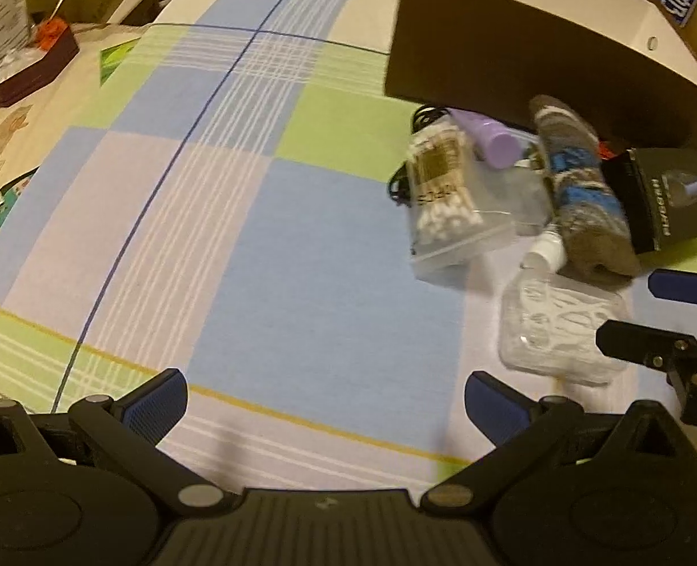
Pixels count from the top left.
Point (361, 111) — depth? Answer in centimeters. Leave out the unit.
33.2

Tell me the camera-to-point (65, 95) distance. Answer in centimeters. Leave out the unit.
67.6

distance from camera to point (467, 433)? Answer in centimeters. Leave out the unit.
22.2

